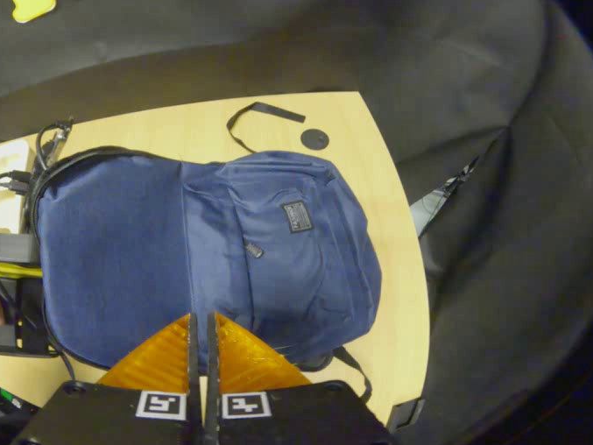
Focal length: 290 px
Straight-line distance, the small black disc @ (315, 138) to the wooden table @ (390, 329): 40.0 cm.
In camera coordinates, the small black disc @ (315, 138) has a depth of 52.2 cm.
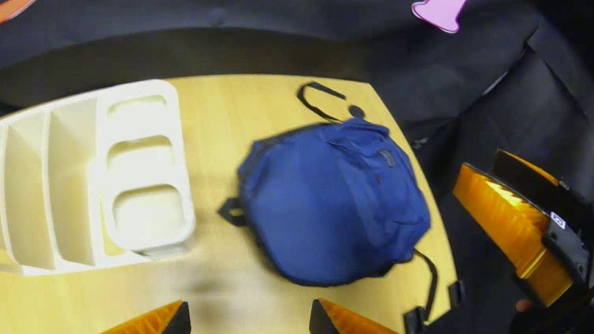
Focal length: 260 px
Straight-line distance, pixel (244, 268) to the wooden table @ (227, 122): 33.3 cm.
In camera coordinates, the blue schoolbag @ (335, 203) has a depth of 39.0 cm.
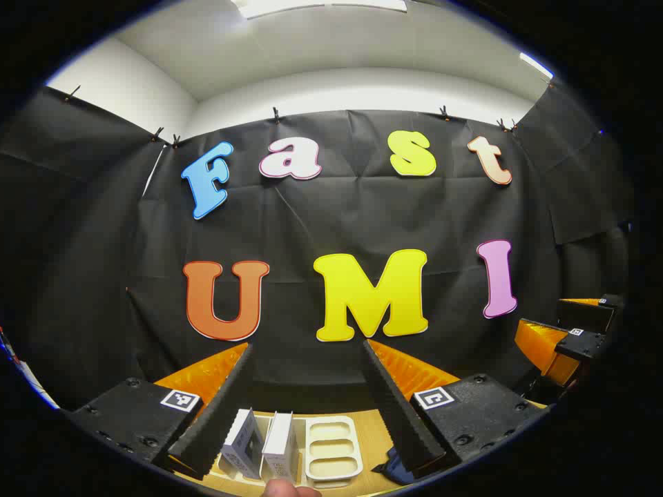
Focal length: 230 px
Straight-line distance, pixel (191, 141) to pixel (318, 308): 98.3 cm.
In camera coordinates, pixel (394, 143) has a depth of 77.9 cm.
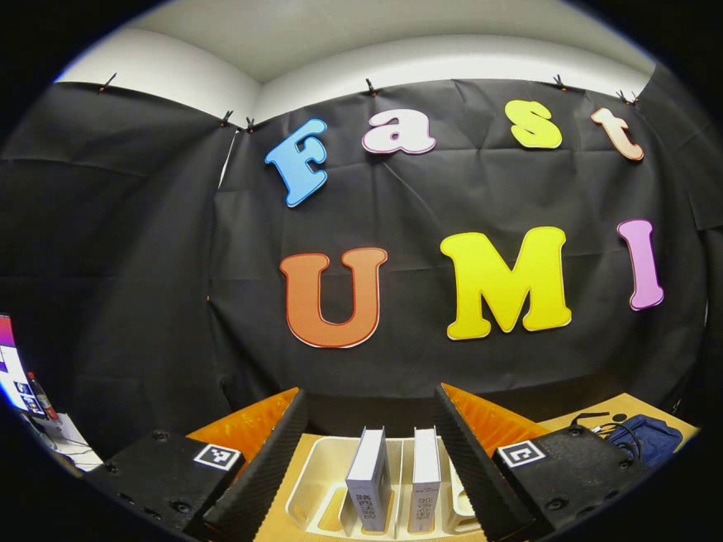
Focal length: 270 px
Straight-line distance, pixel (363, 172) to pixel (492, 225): 39.7 cm.
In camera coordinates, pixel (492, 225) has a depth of 60.3 cm.
